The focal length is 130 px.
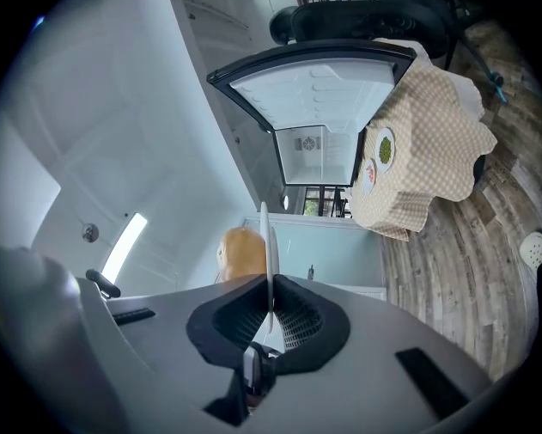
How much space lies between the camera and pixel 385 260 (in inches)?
57.17

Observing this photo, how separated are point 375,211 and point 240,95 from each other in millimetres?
637

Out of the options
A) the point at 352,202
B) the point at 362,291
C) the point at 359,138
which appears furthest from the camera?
the point at 362,291

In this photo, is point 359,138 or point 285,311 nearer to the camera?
point 285,311

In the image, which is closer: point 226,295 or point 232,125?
point 226,295

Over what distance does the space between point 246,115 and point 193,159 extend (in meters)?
1.973

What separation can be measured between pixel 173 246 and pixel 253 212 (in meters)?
1.756

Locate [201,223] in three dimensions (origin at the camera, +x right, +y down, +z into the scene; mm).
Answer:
(-1558, 143, 2711)

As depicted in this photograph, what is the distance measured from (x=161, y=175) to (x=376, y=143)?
9.558ft

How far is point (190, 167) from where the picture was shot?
2.090 meters

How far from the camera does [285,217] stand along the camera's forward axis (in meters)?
2.276

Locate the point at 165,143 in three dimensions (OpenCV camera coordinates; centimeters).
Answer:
(-185.2, -127.3, 169.8)

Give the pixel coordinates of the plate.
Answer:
(270, 255)

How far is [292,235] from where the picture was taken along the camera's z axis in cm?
211.4

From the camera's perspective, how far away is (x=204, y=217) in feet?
9.237

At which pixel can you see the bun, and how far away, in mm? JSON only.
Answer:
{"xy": [240, 252], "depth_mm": 127}

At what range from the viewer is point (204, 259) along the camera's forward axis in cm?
219.6

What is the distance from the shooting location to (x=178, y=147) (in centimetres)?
176.5

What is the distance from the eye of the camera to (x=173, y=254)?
7.224 feet
